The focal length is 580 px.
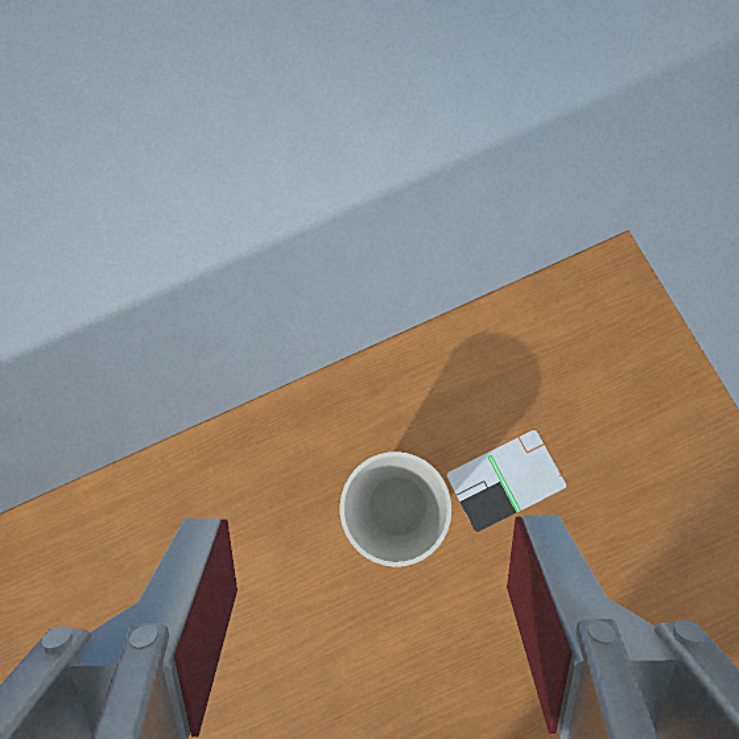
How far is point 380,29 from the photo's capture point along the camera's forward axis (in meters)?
1.405

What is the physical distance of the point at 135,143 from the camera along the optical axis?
137.8cm

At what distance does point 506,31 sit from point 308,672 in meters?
1.449

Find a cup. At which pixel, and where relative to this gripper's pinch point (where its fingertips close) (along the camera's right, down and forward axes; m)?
(395, 508), offset (0.021, 0.073, 0.345)

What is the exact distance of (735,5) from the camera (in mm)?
1357

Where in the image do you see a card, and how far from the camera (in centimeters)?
(506, 481), 48.4 centimeters

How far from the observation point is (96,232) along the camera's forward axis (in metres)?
1.332

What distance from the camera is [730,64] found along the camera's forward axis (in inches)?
52.14

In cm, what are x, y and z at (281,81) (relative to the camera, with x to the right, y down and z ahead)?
(-21.2, -69.6, 139.1)

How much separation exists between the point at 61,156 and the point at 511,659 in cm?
146.2

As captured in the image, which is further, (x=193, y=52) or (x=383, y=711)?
(x=193, y=52)

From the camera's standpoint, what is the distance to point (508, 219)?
127.5 centimetres

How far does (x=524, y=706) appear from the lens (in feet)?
1.467

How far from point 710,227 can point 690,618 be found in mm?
1051

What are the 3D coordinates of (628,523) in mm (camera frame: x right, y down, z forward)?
(212, 126, 472)

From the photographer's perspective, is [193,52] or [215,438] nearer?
[215,438]

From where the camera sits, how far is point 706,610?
454mm

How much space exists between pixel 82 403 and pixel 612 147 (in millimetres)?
1303

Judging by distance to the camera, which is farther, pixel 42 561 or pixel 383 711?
pixel 42 561
